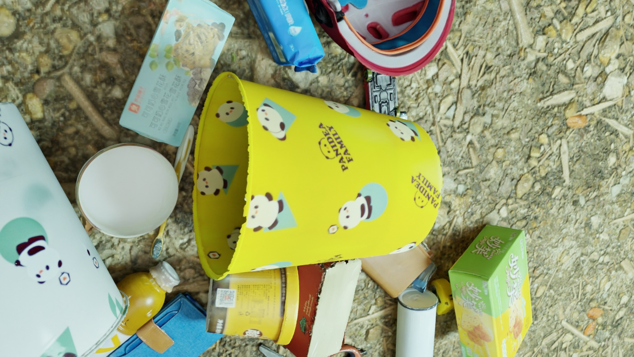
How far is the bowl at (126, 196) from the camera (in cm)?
55.6
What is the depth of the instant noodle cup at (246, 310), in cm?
63.7
